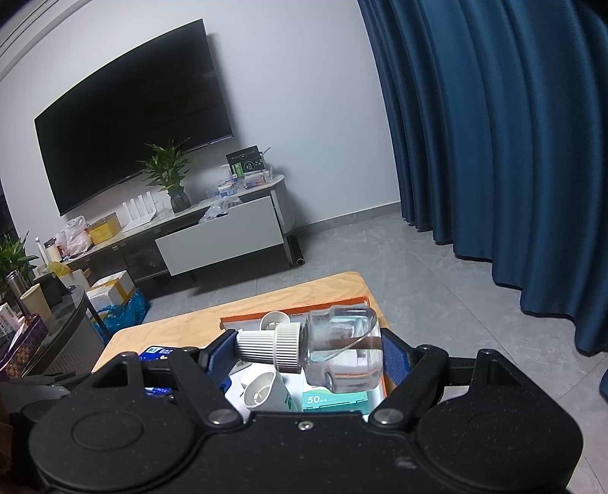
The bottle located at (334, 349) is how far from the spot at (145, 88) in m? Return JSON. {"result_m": 1.769}
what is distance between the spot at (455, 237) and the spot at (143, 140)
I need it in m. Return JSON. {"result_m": 1.720}
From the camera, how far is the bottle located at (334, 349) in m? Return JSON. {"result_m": 0.114}
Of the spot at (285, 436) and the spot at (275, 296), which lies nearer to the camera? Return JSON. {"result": "spot at (285, 436)"}
